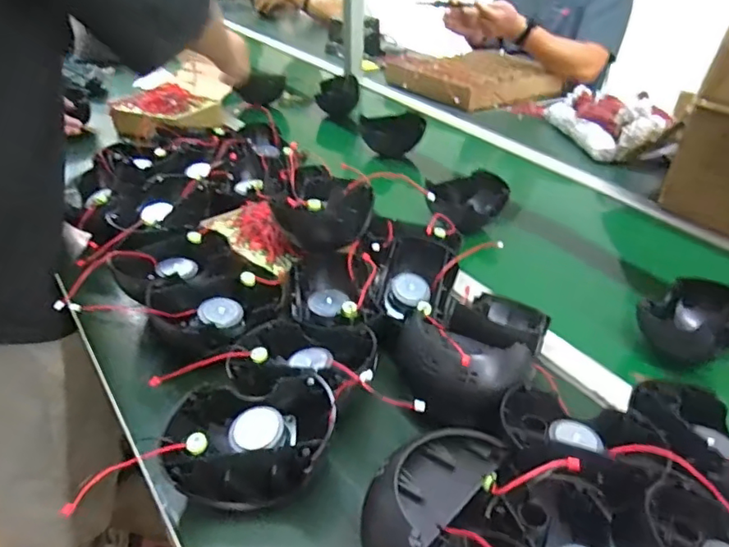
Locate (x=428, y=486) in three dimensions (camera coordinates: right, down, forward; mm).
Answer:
(44, 148, 376)

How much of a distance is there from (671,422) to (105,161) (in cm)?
79.0

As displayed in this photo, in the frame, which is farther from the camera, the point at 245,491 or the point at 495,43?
the point at 495,43

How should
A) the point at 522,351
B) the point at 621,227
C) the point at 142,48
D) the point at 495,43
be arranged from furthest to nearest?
1. the point at 495,43
2. the point at 621,227
3. the point at 142,48
4. the point at 522,351

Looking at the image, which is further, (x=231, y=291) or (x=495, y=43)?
(x=495, y=43)

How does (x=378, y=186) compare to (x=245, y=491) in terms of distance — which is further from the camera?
(x=378, y=186)

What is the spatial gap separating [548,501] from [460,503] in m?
0.082

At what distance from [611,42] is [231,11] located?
4.490 ft

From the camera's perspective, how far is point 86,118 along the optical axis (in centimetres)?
116.6

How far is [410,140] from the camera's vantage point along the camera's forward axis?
3.541 ft

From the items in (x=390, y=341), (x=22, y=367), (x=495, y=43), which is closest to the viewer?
(x=390, y=341)

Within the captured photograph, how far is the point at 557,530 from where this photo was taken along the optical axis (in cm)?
40.1

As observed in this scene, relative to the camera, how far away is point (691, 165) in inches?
33.48

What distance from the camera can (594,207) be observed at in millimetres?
1187

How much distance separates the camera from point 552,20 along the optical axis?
61.36 inches

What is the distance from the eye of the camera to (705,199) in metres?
0.855

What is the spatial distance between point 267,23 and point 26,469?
1.985 meters

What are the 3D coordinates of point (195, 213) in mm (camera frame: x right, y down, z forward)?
(-222, -79, 755)

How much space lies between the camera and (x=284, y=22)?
7.999 feet

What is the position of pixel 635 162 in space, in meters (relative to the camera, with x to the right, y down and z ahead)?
(0.542, -0.221, 1.072)

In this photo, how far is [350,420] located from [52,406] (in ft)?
1.608

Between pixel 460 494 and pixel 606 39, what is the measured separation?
1.511m

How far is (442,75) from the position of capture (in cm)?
141.4
